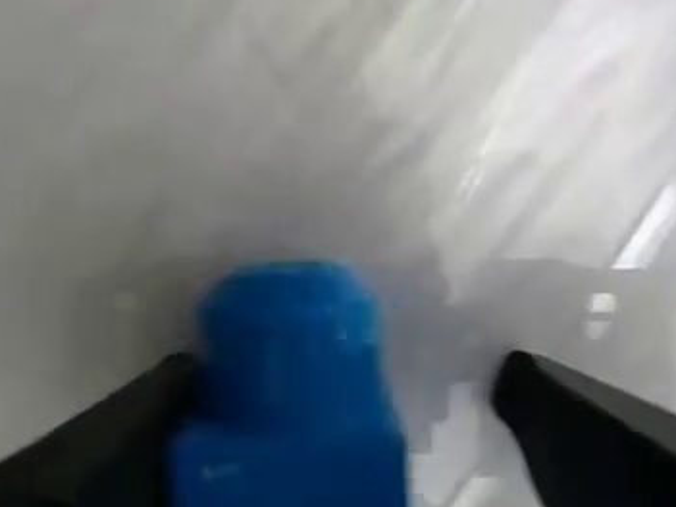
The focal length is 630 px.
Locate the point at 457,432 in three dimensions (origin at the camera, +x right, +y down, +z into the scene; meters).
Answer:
(0.019, 0.029, 0.102)

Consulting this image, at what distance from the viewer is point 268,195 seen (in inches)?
3.81

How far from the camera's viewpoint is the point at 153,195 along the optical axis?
96 millimetres

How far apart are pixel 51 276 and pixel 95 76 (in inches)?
1.26

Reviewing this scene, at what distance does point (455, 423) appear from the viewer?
10.2cm

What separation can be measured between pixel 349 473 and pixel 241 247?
0.040 meters

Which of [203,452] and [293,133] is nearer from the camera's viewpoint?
[203,452]

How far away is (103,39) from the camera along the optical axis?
93 mm

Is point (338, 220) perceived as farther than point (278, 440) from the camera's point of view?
Yes

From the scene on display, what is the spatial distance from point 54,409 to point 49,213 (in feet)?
0.106

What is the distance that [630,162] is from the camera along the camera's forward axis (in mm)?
98

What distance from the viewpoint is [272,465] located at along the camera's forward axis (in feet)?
0.239

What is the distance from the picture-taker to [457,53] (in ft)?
0.312

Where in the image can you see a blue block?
(291, 450)

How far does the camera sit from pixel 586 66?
0.096 m

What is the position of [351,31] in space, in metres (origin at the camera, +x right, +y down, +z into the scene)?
(0.002, -0.033, 0.094)

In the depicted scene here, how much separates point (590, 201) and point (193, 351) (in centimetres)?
6.6
